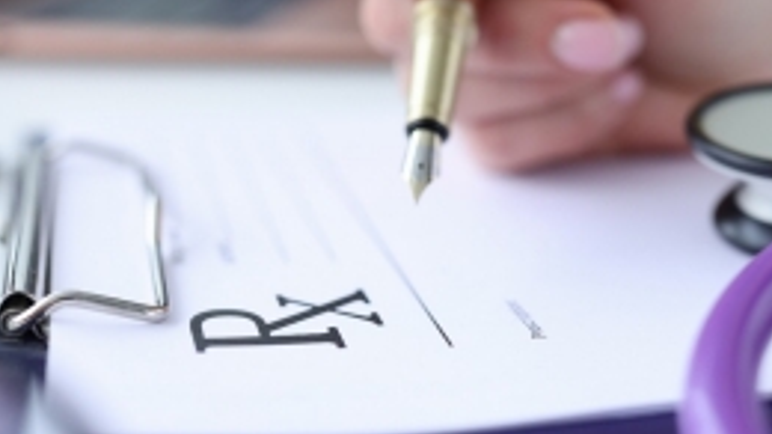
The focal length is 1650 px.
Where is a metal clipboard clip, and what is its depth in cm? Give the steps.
Pixel: (37, 248)
Edge pixels: (43, 337), (81, 144)
Size in pixels = sqrt((81 - 43)**2 + (337 - 144)**2) = 197 px
Real size ~ 3.8 cm
Distance from the camera = focal length * real size / size in pixels = 1650 * 3.8 / 197 = 31.8 cm
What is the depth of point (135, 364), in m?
0.29
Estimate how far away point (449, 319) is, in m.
0.31
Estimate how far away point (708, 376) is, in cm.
25.8
